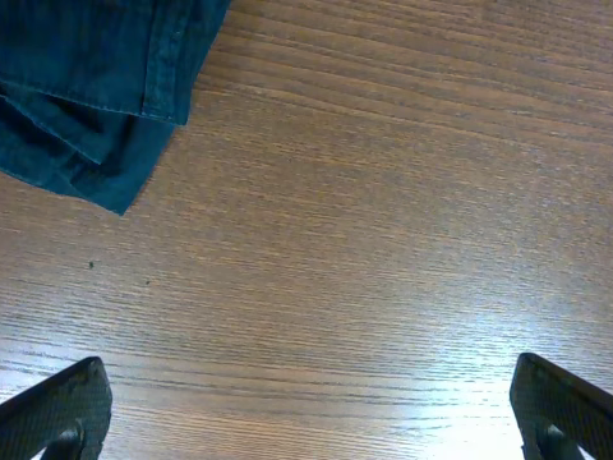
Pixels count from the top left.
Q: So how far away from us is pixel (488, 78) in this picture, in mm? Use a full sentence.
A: From the viewpoint of this photo, pixel (488, 78) is 196 mm away.
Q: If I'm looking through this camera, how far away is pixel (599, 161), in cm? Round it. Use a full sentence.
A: Pixel (599, 161) lies at roughly 21 cm from the camera.
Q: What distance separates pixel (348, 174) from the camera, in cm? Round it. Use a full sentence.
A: The range from the camera to pixel (348, 174) is 21 cm.
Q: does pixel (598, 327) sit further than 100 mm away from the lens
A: Yes.
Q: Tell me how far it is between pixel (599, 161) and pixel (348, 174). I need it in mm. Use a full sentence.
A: The real-world distance between pixel (599, 161) and pixel (348, 174) is approximately 128 mm.
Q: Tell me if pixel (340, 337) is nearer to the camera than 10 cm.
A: No.
